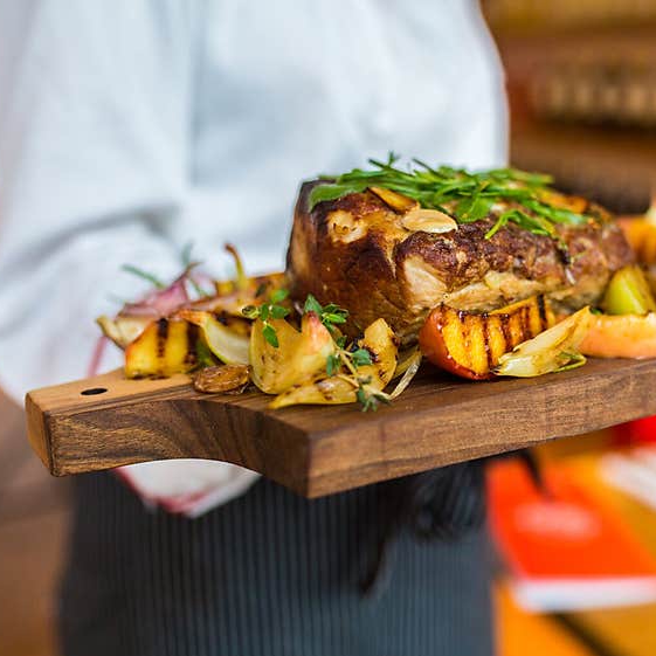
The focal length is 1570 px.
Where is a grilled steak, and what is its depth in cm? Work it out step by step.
Pixel: (440, 263)
Opposite edges: (288, 259), (625, 263)
Apparent size = sqrt((625 - 288)^2 + (263 - 259)^2) = 337 px
Actual size ≈ 17.7 cm
Depth = focal length * actual size / apparent size = 1570 * 17.7 / 337 = 82.5 cm
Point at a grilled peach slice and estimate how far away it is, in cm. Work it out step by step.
Pixel: (481, 336)
Opposite edges: (422, 352), (553, 316)
Apparent size = sqrt((553 - 422)^2 + (352 - 316)^2) = 136 px
Actual size ≈ 6.8 cm
Depth = focal length * actual size / apparent size = 1570 * 6.8 / 136 = 78.5 cm
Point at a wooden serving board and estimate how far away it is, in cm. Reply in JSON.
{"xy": [454, 402], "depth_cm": 75.9}
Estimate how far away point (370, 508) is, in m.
1.144
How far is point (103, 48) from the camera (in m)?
1.033
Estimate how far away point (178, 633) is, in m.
1.148
